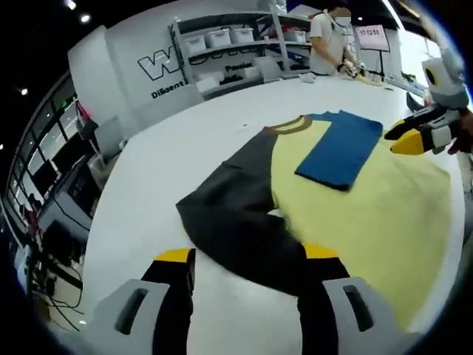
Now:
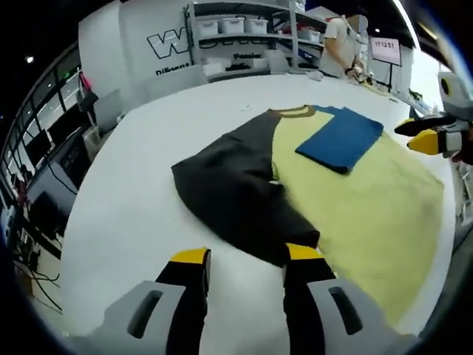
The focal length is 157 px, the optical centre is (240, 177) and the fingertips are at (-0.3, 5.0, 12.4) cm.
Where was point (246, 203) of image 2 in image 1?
[250, 238]
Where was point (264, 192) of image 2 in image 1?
[265, 227]
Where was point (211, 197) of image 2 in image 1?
[217, 236]
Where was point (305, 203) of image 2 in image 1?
[308, 230]
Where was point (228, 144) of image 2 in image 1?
[227, 174]
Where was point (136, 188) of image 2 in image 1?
[146, 225]
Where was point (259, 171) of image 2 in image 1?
[258, 203]
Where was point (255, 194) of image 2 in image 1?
[256, 229]
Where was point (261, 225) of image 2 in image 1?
[266, 257]
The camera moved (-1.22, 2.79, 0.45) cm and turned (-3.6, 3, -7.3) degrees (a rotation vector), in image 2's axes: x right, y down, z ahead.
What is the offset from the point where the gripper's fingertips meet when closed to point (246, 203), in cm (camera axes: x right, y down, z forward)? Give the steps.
Match in image 1: (250, 238)
Lens distortion: too large to triangulate
Depth by eye ~ 14.4 cm
Right of the camera = (x - centre x) * depth / focal length = (246 - 240) * 14.4 / 157 = 0.6 cm
Down from the camera = (y - centre y) * depth / focal length = (203 - 177) * 14.4 / 157 = 2.4 cm
Offset = (right, down, depth) - fingertips = (0.6, 2.4, 14.4) - (-0.3, 5.0, 12.4) = (0.9, -2.6, 2.0) cm
Is that point where the fingertips would close? no
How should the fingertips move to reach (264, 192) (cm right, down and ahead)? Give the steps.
Match in image 1: (265, 227)
Lens distortion: too large to triangulate
Depth by eye ~ 14.7 cm
Right of the camera ~ 2.4 cm
Down from the camera ~ 1.4 cm
Offset = (right, down, depth) - fingertips = (2.4, 1.4, 14.7) - (-0.3, 5.0, 12.4) = (2.7, -3.6, 2.3) cm
Is that point where the fingertips would close? no
